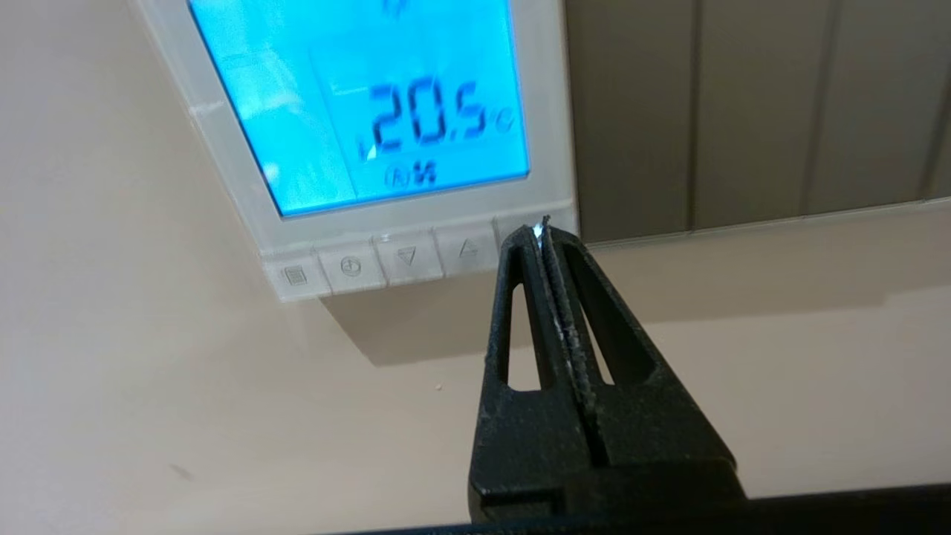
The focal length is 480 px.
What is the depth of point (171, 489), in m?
0.20
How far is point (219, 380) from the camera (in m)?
0.17
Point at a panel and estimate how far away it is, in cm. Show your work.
Pixel: (223, 148)
Edges: (209, 150), (571, 127)
Size in pixels = sqrt((571 - 209)**2 + (150 - 127)**2) = 363 px
Physical size ~ 8.2 cm
Distance = focal length * physical size / size in pixels = 480 * 8.2 / 363 = 10.8 cm
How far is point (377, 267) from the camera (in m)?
0.12
